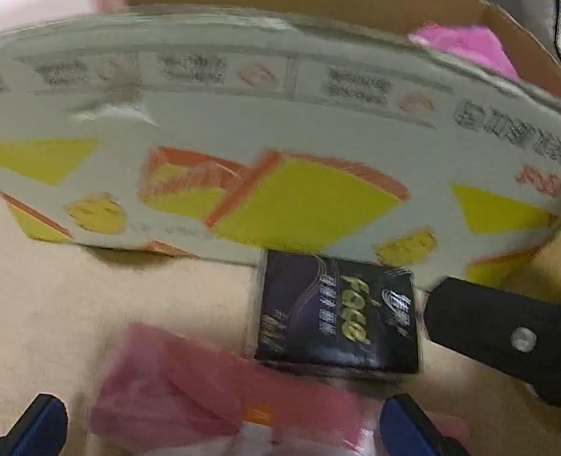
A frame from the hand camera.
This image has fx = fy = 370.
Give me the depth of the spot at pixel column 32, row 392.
Approximately 4.4 inches.
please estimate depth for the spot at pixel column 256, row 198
5.1 inches or so.
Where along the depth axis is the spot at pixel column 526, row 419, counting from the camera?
The camera is 5.3 inches from the spot at pixel column 526, row 419.
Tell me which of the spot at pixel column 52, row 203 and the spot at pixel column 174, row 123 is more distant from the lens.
The spot at pixel column 52, row 203 is more distant.
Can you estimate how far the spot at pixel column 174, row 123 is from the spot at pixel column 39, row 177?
2.5 inches or so.
